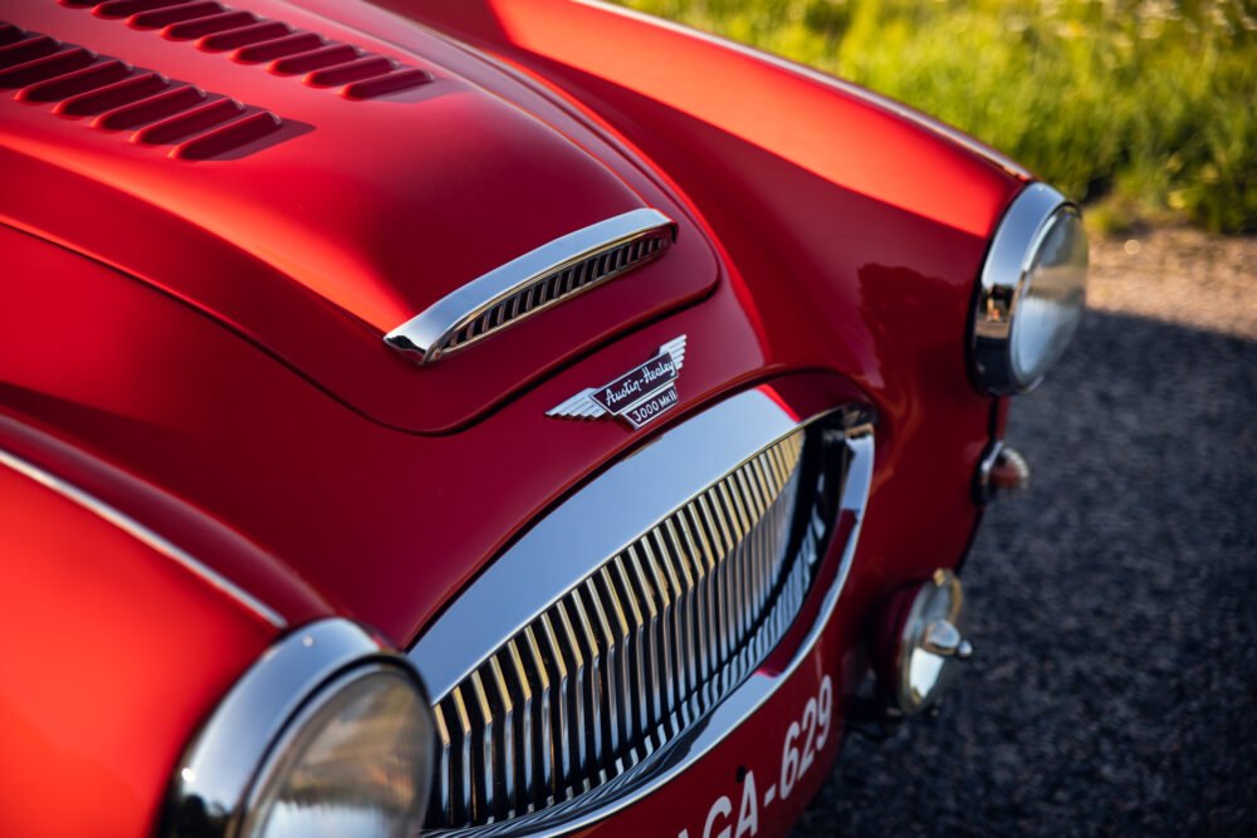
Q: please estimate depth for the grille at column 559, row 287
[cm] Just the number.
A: 160.8
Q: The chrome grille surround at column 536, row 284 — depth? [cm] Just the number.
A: 158.0
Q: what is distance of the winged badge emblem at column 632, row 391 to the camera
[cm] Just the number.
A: 158.0
